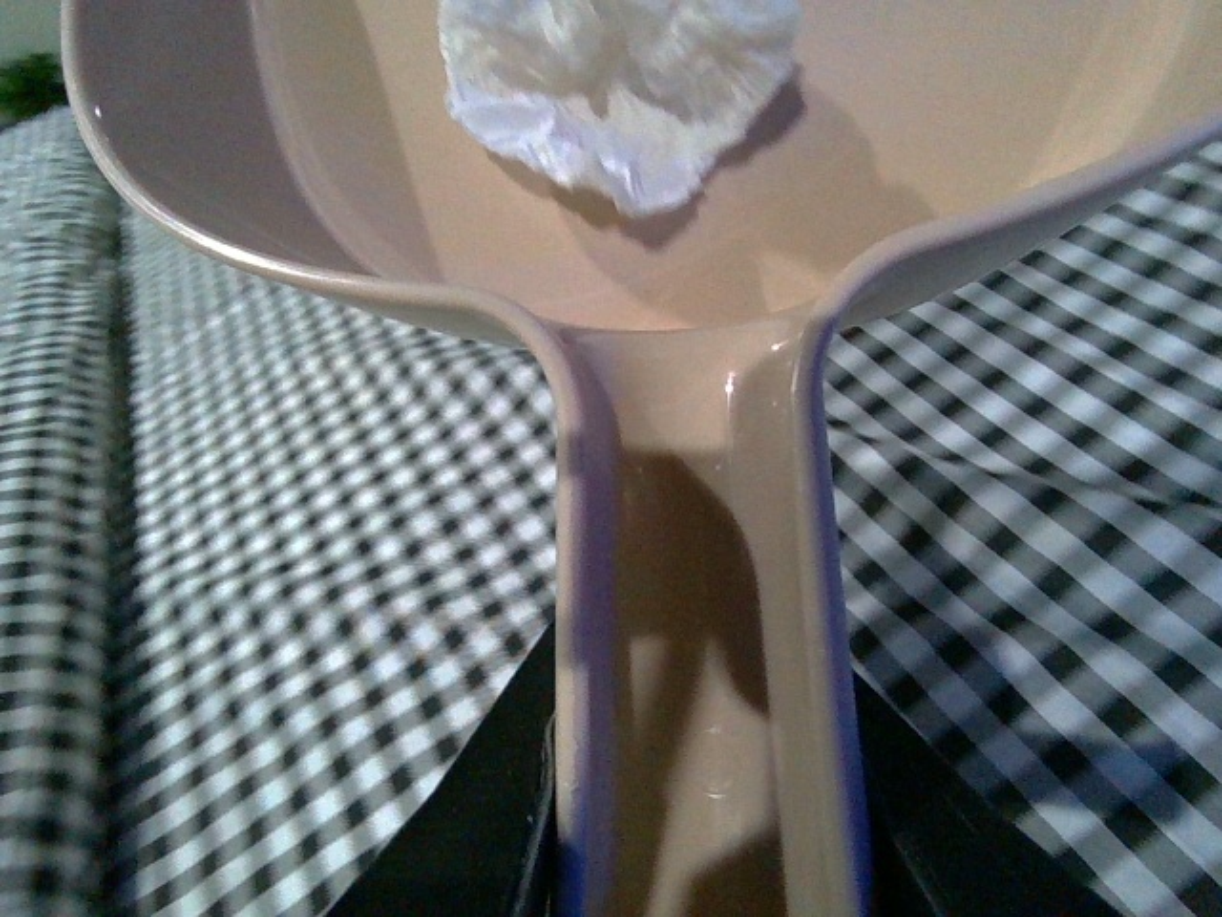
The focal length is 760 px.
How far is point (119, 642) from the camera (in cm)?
39.6
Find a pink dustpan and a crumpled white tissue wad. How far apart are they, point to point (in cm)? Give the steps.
Pink dustpan: pixel (917, 155), depth ≈ 14.7 cm
Crumpled white tissue wad: pixel (615, 86), depth ≈ 15.6 cm
Difference across the image ≈ 6.1 cm
Depth difference = 15.6 − 14.7 = 0.9 cm
Distance = √(difference across the image² + depth difference²) = √(6.1² + 0.9²) = 6.2 cm
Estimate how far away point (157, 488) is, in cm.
48.7
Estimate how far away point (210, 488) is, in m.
0.461
